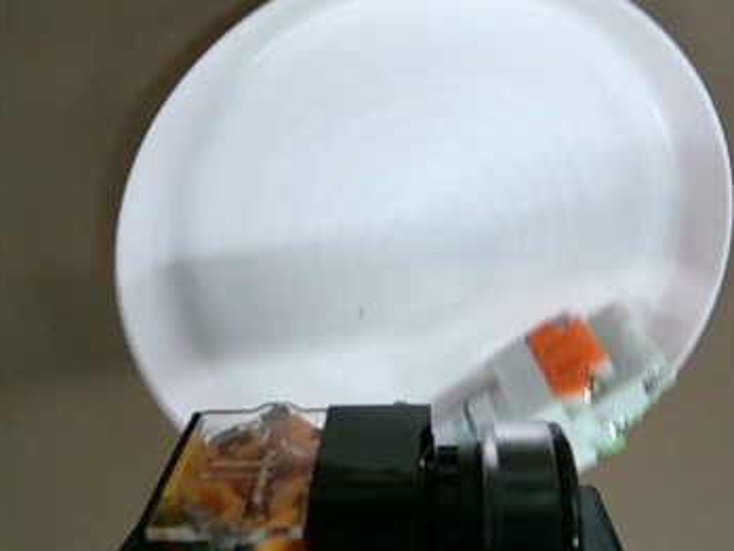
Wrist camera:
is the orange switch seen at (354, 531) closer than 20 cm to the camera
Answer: Yes
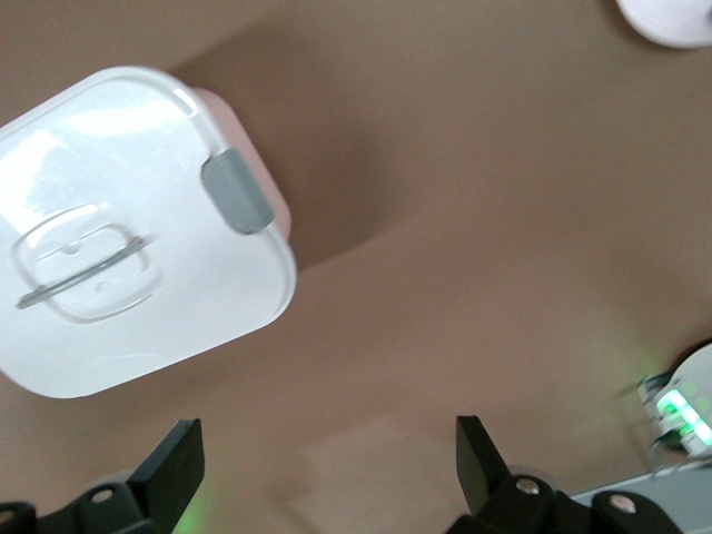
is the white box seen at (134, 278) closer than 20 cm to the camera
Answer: No
